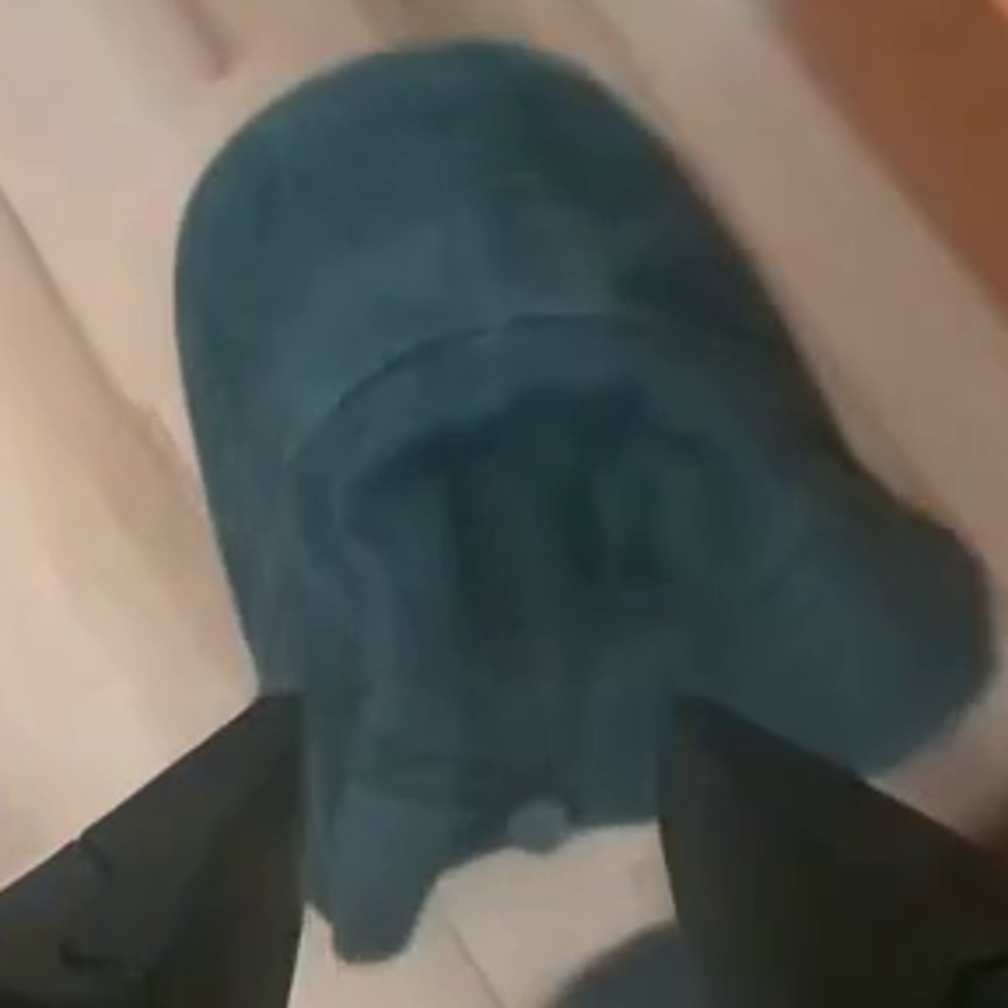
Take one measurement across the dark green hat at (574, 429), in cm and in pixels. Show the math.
True span ~ 15.4 cm
Opposite edges: (225, 562), (791, 348)
Span in pixels = sqrt((791 - 225)**2 + (562 - 348)**2) = 605 px
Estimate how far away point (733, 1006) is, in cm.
9.0
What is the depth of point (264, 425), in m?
0.283
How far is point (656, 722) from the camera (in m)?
0.284
